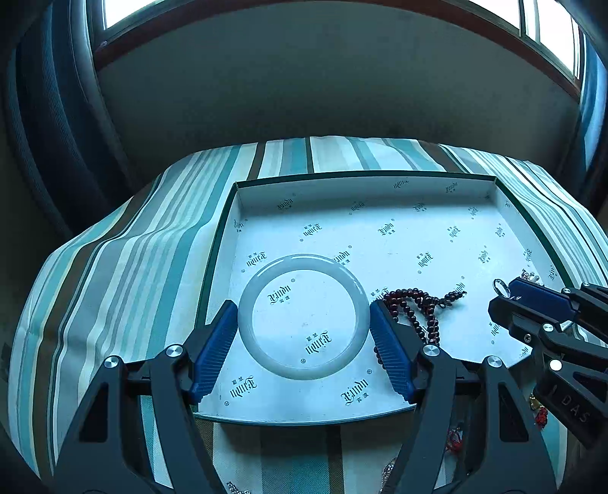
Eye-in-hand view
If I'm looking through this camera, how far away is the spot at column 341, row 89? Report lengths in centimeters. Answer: Around 52.5 centimeters.
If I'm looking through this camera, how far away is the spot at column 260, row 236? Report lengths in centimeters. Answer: Around 22.2 centimeters.
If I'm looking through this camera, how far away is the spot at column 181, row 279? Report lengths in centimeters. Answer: Around 19.5 centimeters.
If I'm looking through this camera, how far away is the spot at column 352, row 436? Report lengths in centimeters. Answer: Around 10.6 centimeters.
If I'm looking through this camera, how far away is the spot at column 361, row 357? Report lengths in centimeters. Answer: Around 14.1 centimeters.
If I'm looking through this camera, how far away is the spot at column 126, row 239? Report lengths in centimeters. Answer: Around 23.7 centimeters.
